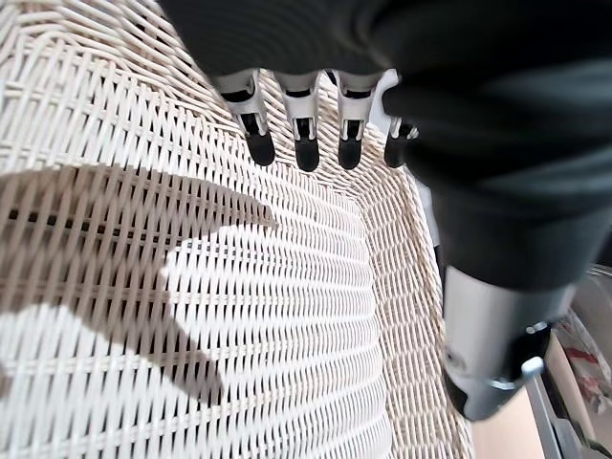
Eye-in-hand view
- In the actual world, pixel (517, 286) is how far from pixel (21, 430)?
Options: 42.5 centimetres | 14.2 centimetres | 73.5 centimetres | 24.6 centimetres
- 14.2 centimetres
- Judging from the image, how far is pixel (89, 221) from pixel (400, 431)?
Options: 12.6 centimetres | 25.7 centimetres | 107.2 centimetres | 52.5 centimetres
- 25.7 centimetres
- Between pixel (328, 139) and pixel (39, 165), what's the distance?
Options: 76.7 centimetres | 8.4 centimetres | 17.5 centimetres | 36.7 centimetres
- 17.5 centimetres
